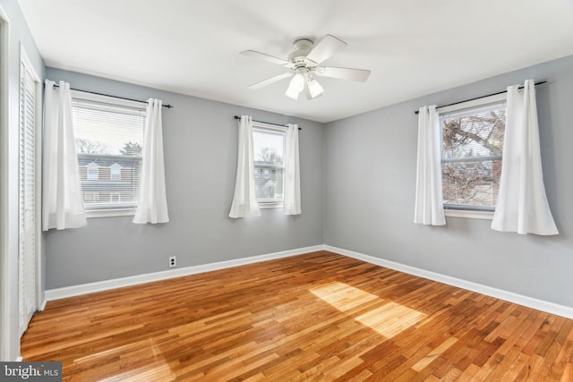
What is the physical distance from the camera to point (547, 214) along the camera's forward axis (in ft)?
8.73

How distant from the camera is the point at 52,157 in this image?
2.79 m

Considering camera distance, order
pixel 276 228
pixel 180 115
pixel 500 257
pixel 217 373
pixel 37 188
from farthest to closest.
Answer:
pixel 276 228
pixel 180 115
pixel 500 257
pixel 37 188
pixel 217 373

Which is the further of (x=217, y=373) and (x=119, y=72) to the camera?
(x=119, y=72)

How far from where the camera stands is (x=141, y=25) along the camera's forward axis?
7.21 ft

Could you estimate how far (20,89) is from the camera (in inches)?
75.7

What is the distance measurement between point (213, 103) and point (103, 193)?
191cm

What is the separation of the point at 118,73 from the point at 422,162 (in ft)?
12.8

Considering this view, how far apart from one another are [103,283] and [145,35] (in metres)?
2.77

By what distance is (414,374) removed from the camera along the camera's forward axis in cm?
180

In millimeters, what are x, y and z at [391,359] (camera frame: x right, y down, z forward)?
(768, 1229, 1966)

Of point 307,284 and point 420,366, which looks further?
point 307,284

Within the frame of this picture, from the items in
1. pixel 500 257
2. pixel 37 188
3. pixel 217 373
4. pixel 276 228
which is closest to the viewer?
pixel 217 373

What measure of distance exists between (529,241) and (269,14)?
11.2ft

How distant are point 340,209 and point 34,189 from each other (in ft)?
13.9

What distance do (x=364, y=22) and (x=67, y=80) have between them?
319 cm

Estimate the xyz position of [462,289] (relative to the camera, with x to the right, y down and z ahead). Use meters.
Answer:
(2.16, 1.21, 3.31)

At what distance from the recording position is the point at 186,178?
3793mm

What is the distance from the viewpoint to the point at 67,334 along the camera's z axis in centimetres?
226

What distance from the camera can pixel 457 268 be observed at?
3414 millimetres

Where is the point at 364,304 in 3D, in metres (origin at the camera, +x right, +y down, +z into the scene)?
(0.84, 1.21, 2.87)

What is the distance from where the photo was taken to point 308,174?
5148 millimetres

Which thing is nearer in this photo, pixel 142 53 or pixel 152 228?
pixel 142 53
